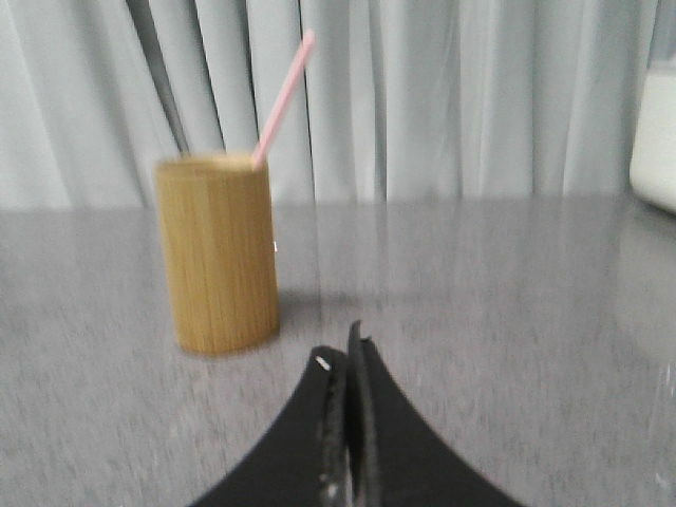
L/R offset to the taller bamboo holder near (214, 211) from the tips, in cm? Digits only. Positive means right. -8.4
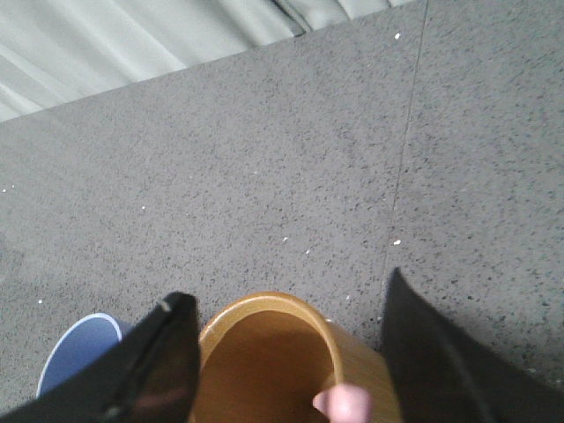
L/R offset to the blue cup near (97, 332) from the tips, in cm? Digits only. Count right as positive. -13.4
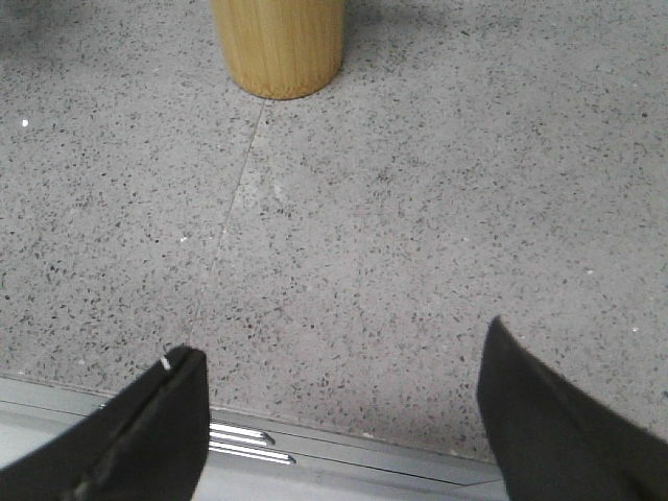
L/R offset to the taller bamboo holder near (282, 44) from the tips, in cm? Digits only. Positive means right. -3.2
